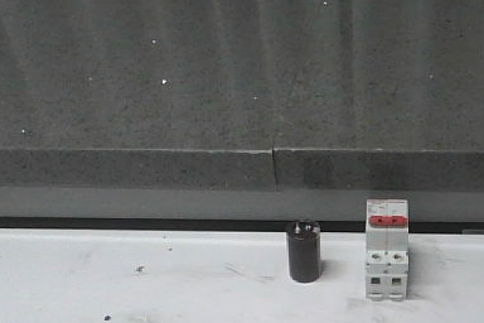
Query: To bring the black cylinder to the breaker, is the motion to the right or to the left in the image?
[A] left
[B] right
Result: B
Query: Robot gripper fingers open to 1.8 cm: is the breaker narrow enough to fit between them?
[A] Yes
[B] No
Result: B
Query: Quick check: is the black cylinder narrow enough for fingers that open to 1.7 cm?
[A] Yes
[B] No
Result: B
